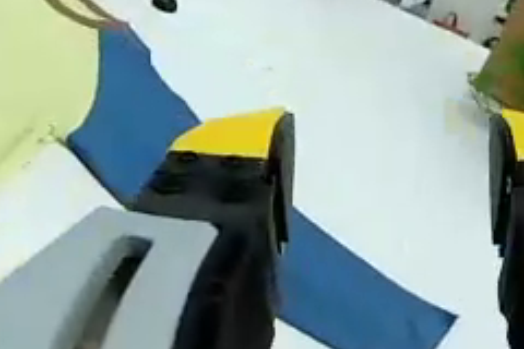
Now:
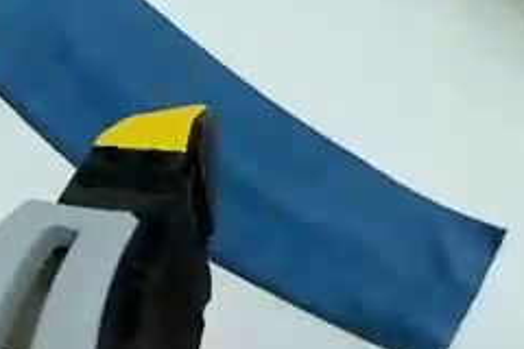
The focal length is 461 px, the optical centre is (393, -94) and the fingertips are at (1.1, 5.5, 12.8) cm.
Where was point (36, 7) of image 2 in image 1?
[136, 137]
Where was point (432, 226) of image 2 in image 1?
[408, 306]
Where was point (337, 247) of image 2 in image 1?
[347, 311]
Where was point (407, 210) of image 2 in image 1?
[390, 293]
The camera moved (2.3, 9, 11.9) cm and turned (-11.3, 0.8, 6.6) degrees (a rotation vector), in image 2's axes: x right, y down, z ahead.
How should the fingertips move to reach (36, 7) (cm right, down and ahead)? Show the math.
Match in image 1: (136, 137)
Lens distortion: too large to triangulate
Depth by eye ≈ 21.7 cm
Right of the camera ≈ -22.1 cm
Down from the camera ≈ 6.3 cm
Offset = (right, down, depth) - fingertips = (-22.1, 6.3, 21.7) - (1.1, 5.5, 12.8) = (-23.2, 0.8, 8.9) cm
Between the fingers? no
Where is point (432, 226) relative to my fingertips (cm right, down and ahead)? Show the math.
Match in image 1: (408, 306)
Lens distortion: too large to triangulate
Depth by eye ≈ 18.0 cm
Right of the camera ≈ 1.9 cm
Down from the camera ≈ 15.3 cm
Offset = (right, down, depth) - fingertips = (1.9, 15.3, 18.0) - (1.1, 5.5, 12.8) = (0.8, 9.8, 5.2) cm
Between the fingers? no
